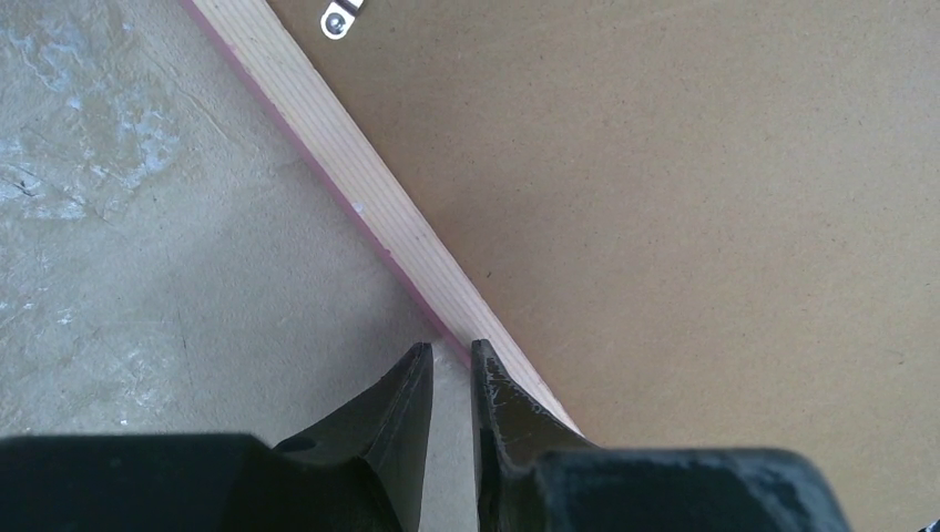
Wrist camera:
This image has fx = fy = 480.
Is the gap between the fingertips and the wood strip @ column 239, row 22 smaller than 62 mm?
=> nope
